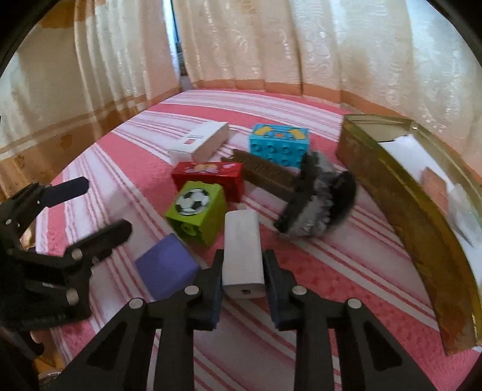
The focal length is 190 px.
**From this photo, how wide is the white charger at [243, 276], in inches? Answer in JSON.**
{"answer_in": 0.8}

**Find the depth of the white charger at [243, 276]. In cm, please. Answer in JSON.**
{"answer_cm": 9.3}

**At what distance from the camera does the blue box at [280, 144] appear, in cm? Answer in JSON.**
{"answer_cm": 17.8}

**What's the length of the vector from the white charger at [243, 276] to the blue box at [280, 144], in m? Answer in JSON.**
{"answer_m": 0.137}

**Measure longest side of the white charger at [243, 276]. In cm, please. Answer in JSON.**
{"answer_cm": 5.4}

